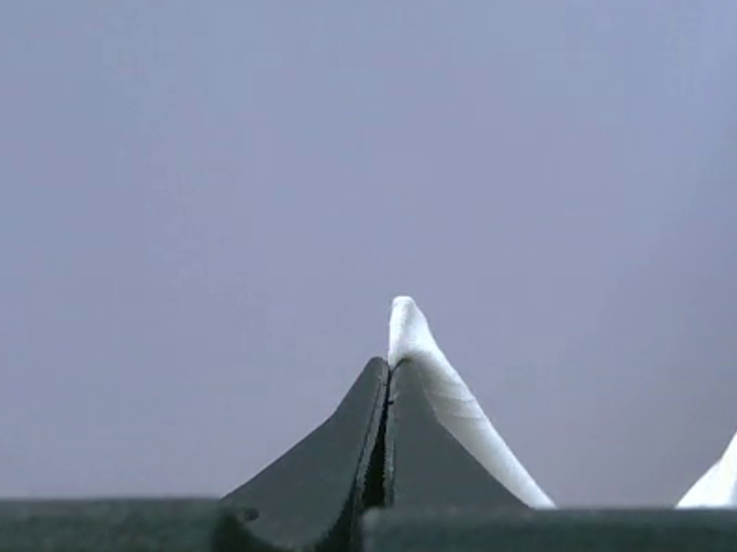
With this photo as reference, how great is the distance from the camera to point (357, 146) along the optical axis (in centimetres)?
71.2

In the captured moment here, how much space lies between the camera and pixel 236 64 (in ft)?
2.168

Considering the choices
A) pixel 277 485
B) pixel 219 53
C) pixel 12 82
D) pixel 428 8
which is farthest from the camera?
pixel 428 8

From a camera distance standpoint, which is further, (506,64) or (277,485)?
(506,64)

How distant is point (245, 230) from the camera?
2.256 ft

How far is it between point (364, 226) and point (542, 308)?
23.7 centimetres

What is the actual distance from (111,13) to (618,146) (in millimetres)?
543

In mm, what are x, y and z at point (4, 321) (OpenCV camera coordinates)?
(-304, 38, 631)

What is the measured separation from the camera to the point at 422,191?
0.744 metres

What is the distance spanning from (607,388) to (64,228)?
0.625 m

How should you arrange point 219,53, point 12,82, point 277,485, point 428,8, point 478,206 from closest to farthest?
point 277,485
point 12,82
point 219,53
point 428,8
point 478,206

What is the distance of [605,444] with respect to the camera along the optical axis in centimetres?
88.9

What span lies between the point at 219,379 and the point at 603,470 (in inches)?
19.70

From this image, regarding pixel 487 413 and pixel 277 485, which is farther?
pixel 487 413

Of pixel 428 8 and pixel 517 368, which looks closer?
pixel 428 8

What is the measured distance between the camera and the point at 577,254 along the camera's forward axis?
2.711 ft

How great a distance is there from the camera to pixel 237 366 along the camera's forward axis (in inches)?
27.79

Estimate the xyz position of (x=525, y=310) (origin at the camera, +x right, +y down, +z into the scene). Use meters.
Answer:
(0.177, 0.039, 0.813)

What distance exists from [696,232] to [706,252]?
33 mm

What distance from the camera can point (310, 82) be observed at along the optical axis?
27.04 inches

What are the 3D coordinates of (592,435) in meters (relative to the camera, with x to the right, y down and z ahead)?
(0.276, 0.197, 0.879)

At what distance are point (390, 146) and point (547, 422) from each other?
378mm

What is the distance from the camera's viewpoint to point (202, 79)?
2.143 ft
